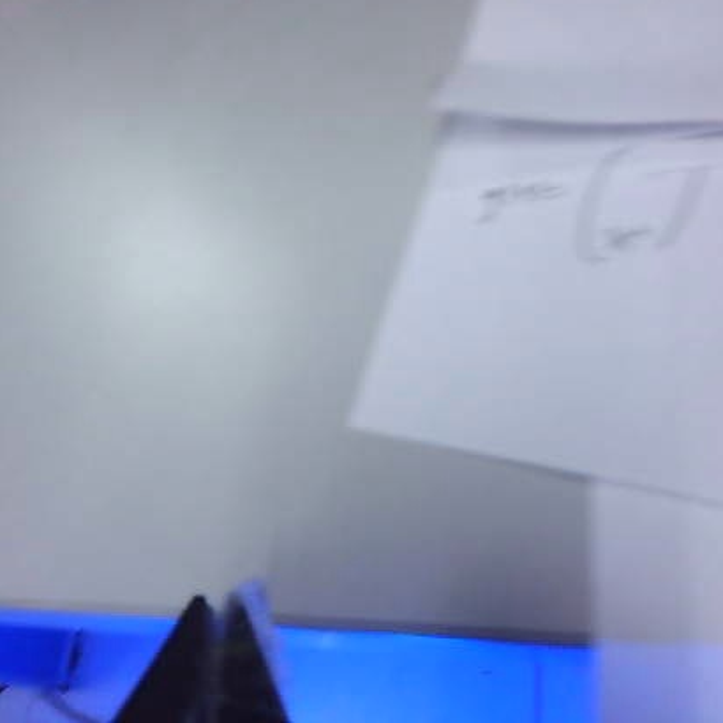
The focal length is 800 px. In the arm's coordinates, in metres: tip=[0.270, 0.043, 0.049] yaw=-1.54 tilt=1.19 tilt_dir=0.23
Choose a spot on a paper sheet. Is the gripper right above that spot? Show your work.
Paper sheet: pixel (651, 228)
Going straight down, the gripper lands at: (342, 667)
Offset right in the image ≈ 0.059 m
Offset up in the image ≈ 0.065 m
Image right, in the arm's axes = (cos(yaw), sin(yaw)) = (cos(-1.54), sin(-1.54)) = (0.031, -1.000)
Image up, in the arm's axes = (-sin(yaw), cos(yaw)) = (1.000, 0.031)
Move = offset right · image right + offset up · image up = 0.059 · (0.031, -1.000) + 0.065 · (1.000, 0.031) = (0.067, -0.057) m
Target = tip + move = (0.270, 0.043) + (0.067, -0.057) = (0.337, -0.014) m
Length of the move = √(0.067² + (-0.057)²) = 0.088 m
Lined up (within 0.02 m)? 0.088 ≥ 0.02, so no
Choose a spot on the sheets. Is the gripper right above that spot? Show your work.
Sheets: pixel (651, 263)
Going straight down, the gripper lands at: (342, 667)
Offset right in the image ≈ 0.058 m
Offset up in the image ≈ 0.058 m
Image right, in the arm's axes = (cos(yaw), sin(yaw)) = (cos(-1.54), sin(-1.54)) = (0.031, -1.000)
Image up, in the arm's axes = (-sin(yaw), cos(yaw)) = (1.000, 0.031)
Move = offset right · image right + offset up · image up = 0.058 · (0.031, -1.000) + 0.058 · (1.000, 0.031) = (0.060, -0.056) m
Target = tip + move = (0.270, 0.043) + (0.060, -0.056) = (0.330, -0.013) m
Length of the move = √(0.060² + (-0.056)²) = 0.082 m
Lined up (within 0.02 m)? 0.082 ≥ 0.02, so no
